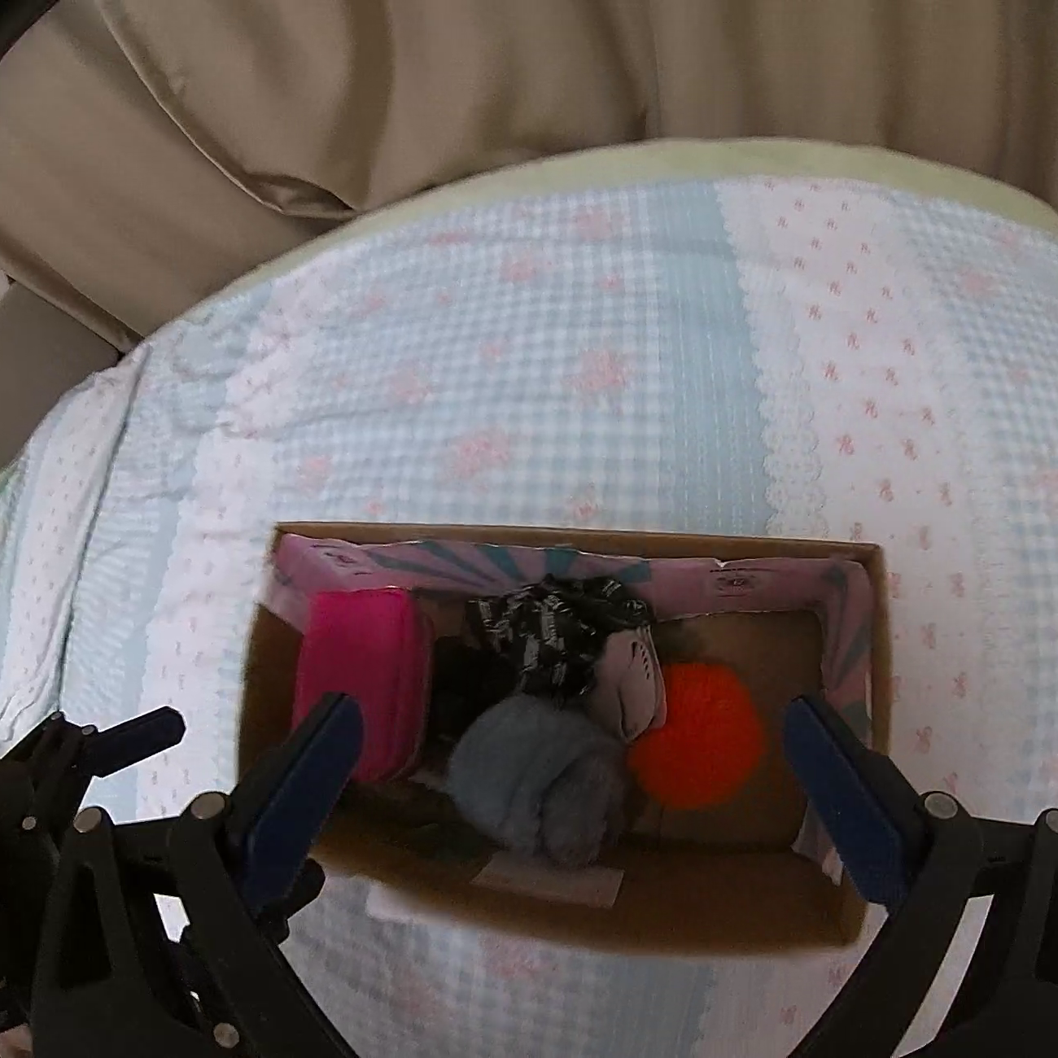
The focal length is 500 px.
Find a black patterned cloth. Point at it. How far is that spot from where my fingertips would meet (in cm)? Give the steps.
Where the fingertips would meet: pixel (572, 690), depth ≈ 12.9 cm
Black patterned cloth: pixel (552, 626), depth ≈ 23.4 cm
Ahead = object depth - fingertip depth = 23.4 - 12.9 = 10.5 cm
Right of the fingertips ≈ -0.9 cm
Down from the fingertips ≈ -0.2 cm
Total distance = √(ahead² + right² + down²) = √(10.5² + (-0.9)² + (-0.2)²) = 10.5 cm
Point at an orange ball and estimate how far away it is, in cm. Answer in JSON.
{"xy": [710, 744], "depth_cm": 20.9}
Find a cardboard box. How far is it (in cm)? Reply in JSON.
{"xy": [697, 890], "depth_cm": 18.5}
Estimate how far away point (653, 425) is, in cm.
32.2
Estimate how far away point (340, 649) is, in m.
0.243
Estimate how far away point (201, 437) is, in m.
0.482
